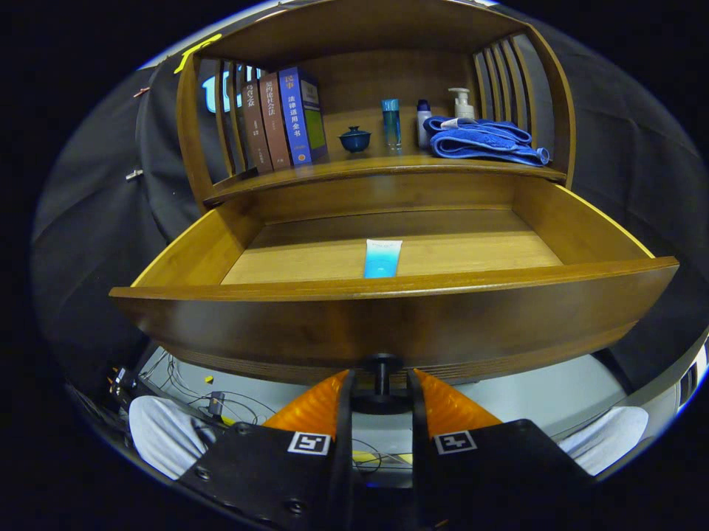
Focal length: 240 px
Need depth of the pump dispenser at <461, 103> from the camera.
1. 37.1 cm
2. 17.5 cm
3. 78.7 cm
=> 1
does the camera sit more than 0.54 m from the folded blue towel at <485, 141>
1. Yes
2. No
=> 2
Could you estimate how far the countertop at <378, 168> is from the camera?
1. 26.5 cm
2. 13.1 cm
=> 1
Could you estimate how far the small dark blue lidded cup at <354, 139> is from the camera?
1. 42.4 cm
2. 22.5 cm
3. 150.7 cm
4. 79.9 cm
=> 1
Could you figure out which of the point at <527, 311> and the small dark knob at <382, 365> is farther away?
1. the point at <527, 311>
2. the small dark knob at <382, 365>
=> 2
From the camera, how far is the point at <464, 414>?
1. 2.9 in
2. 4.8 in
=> 1
